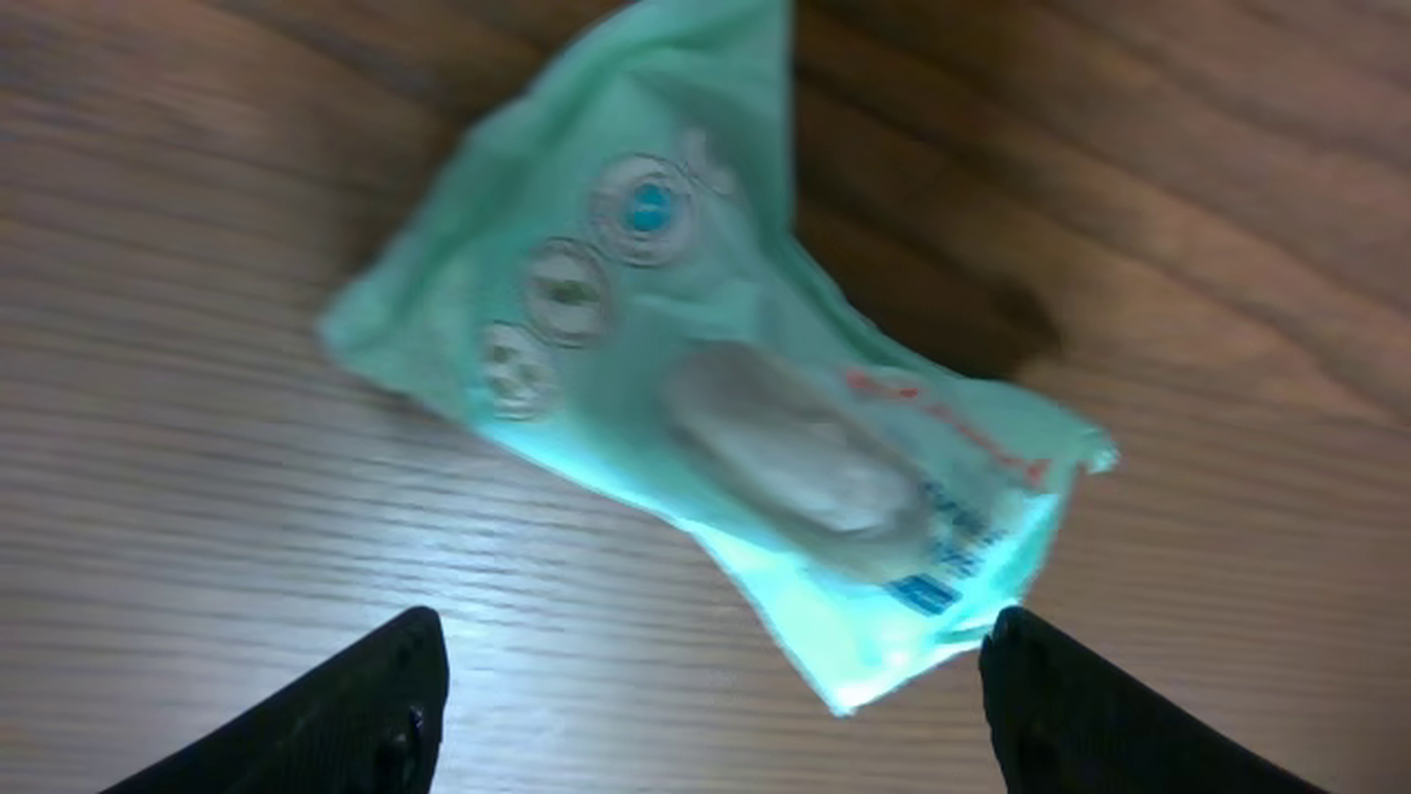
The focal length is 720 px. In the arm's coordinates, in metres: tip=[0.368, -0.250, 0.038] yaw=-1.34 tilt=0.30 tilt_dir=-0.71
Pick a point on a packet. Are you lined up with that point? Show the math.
Packet: pixel (728, 420)
Where the gripper would land: (648, 508)
Error right in the image ≈ 0.006 m
Error up in the image ≈ 0.027 m
Image right, in the arm's axes = (cos(yaw), sin(yaw)) = (cos(-1.34), sin(-1.34)) = (0.229, -0.973)
Image up, in the arm's axes = (-sin(yaw), cos(yaw)) = (0.973, 0.229)
Move = error right * image right + error up * image up = 0.006 * (0.229, -0.973) + 0.027 * (0.973, 0.229) = (0.028, 0.000) m
New position = tip + move = (0.368, -0.250) + (0.028, 0.000) = (0.396, -0.250) m
Distance to move = sqrt(0.028^2 + 0.000^2) = 0.028 m
Lined up (within 0.02 m)? 0.028 >= 0.02, so no
